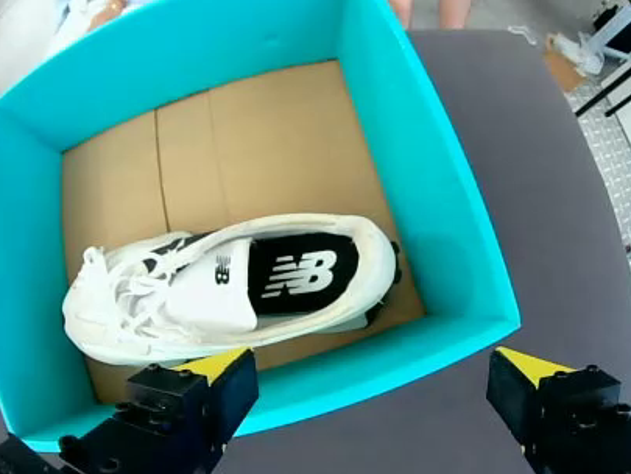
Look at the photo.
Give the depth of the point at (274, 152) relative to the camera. 307 mm.
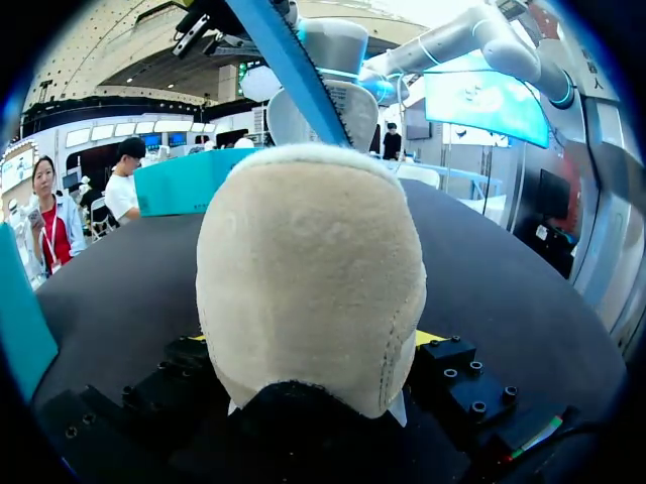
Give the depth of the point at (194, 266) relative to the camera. 228 mm.
